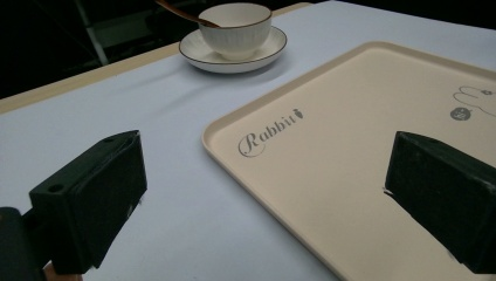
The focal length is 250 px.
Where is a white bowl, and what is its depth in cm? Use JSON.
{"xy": [229, 14], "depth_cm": 43.3}
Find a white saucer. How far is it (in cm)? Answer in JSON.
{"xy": [197, 52], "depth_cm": 43.9}
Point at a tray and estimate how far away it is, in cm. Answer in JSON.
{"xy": [302, 144], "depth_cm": 27.6}
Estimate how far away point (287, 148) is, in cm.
27.3
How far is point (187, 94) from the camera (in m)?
0.365
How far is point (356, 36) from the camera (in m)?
0.494
